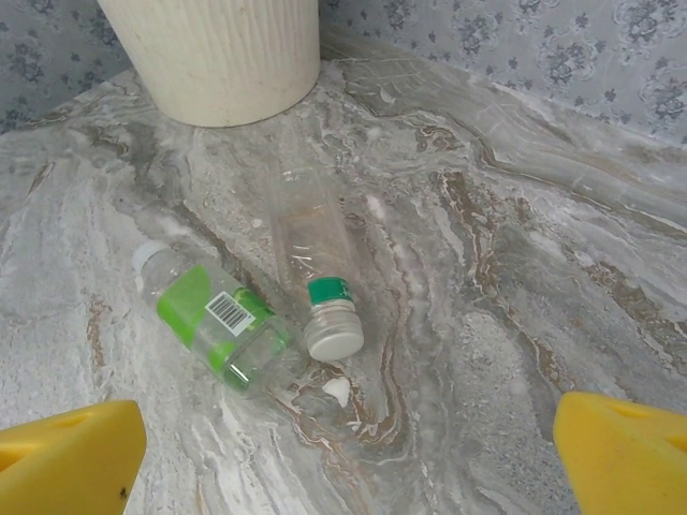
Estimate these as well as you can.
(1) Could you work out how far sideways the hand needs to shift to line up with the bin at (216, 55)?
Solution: Left 13 centimeters
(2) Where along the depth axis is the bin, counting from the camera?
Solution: Approx. 41 centimeters
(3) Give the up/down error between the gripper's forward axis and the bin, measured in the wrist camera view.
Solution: Up 8 centimeters
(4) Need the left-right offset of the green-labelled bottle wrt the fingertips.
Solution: Left 8 centimeters
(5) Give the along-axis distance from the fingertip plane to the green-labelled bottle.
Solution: Approx. 16 centimeters
